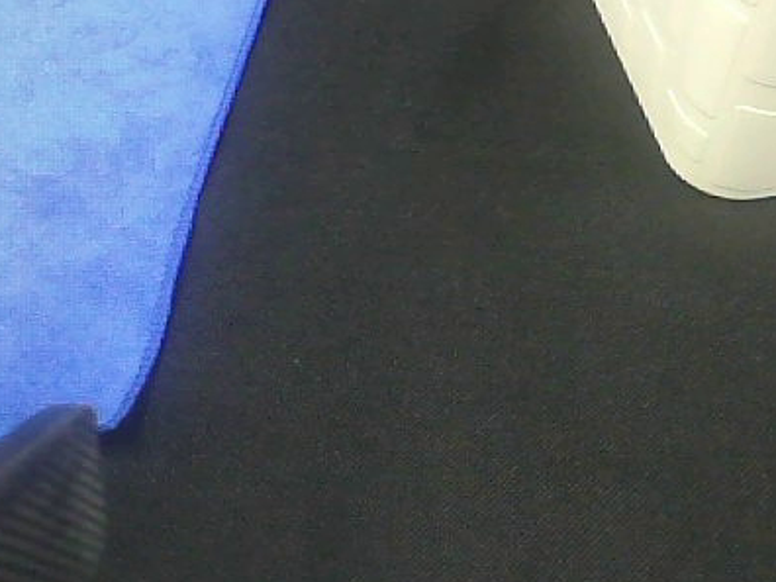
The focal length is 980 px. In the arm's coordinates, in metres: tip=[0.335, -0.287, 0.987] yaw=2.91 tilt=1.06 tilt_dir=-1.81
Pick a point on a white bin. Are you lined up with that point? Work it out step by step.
White bin: at (757, 14)
Spot straight below the gripper: below the picture
Gap right in the picture ≈ 0.123 m
Gap up in the picture ≈ 0.233 m
Picture right, in the arm's axes = (cos(yaw), sin(yaw)) = (cos(2.91), sin(2.91)) = (-0.973, 0.230)
Picture up, in the arm's axes = (-sin(yaw), cos(yaw)) = (-0.230, -0.973)
Move = gap right × picture right + gap up × picture up = 0.123 × (-0.973, 0.230) + 0.233 × (-0.230, -0.973) = (-0.173, -0.198) m
Target = tip + move = (0.335, -0.287) + (-0.173, -0.198) = (0.162, -0.485) m
Length of the move = √((-0.173)² + (-0.198)²) = 0.263 m
Lined up (within 0.02 m)? 0.263 ≥ 0.02, so no
